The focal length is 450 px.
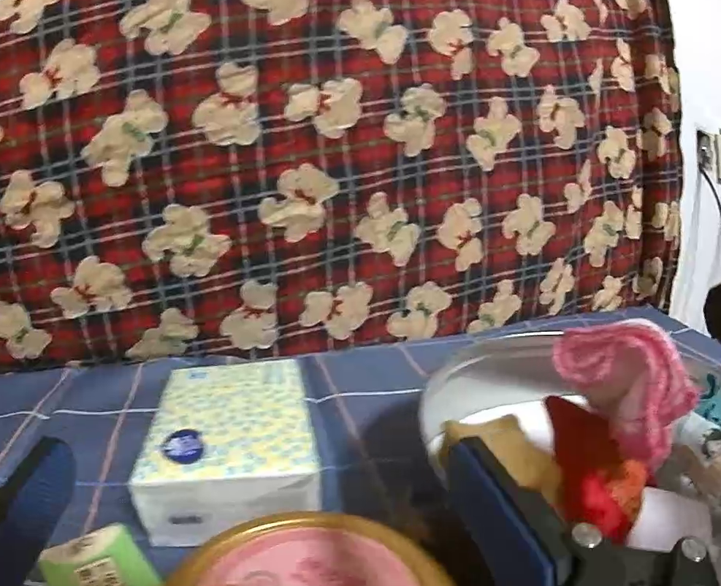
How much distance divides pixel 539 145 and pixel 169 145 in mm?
412

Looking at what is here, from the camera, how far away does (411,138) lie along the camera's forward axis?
1.429 feet

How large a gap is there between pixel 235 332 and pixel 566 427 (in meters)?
0.335

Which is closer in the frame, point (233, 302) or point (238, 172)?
point (238, 172)

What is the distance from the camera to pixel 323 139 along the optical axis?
40.1cm

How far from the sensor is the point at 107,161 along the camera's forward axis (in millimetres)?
330

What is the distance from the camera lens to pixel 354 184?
1.396 ft

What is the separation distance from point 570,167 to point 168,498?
21.48 inches

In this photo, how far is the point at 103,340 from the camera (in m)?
0.384

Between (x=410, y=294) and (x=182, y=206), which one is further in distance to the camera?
(x=410, y=294)

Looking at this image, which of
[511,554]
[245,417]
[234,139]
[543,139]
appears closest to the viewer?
[511,554]

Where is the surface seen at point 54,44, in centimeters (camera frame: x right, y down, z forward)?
(-25.3, -22.9, 28.1)

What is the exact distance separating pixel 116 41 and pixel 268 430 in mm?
343

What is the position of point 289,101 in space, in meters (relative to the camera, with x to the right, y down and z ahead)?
(-0.058, -0.176, 0.379)

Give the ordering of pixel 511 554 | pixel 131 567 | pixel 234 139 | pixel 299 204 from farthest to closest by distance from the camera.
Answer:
pixel 299 204 > pixel 234 139 > pixel 131 567 > pixel 511 554

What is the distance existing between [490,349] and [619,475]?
0.519 ft

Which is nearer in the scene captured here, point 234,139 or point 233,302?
point 234,139

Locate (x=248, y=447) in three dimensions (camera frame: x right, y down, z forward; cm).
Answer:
(-5.4, 7.7, 20.8)

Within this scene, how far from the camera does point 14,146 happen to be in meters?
0.291

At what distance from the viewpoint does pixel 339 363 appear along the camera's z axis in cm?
43.4

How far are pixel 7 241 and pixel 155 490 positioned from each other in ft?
0.984

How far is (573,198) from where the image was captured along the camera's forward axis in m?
0.516

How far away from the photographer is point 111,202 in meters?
0.345
